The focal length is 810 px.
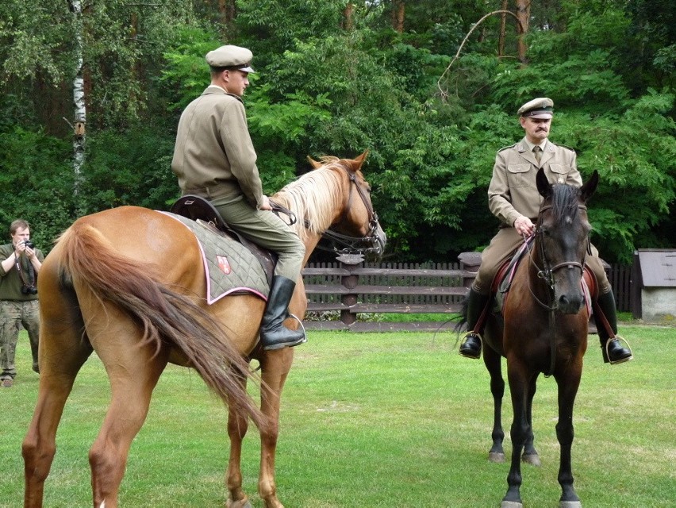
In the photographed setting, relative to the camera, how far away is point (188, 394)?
1047 centimetres

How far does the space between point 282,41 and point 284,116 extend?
363 cm

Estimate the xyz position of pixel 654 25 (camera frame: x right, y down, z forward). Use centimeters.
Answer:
(887, -641, 2258)

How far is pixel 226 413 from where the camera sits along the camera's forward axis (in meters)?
9.38

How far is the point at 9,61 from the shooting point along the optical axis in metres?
21.5

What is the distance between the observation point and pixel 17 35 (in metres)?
21.9

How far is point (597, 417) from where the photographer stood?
9242mm

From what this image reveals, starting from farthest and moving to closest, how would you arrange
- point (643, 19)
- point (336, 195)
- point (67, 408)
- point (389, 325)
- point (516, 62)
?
point (516, 62), point (643, 19), point (389, 325), point (67, 408), point (336, 195)

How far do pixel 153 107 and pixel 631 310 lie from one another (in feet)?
62.0

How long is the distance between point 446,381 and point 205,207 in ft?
23.9

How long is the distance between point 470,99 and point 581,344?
2130 centimetres

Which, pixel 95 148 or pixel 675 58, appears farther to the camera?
pixel 95 148

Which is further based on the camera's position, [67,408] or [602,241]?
[602,241]

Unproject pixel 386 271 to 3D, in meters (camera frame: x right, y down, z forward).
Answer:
(1.16, 0.43, 19.47)

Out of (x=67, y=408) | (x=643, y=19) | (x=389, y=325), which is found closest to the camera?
(x=67, y=408)

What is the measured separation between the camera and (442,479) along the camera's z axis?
254 inches

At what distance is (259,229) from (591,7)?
74.9ft

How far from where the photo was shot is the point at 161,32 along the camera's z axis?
24703 millimetres

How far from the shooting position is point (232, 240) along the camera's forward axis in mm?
5215

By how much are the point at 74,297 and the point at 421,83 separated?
934 inches

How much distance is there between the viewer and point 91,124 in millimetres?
30328

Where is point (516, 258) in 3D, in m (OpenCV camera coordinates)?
(1.41, 0.03, 6.38)

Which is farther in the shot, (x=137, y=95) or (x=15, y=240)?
(x=137, y=95)
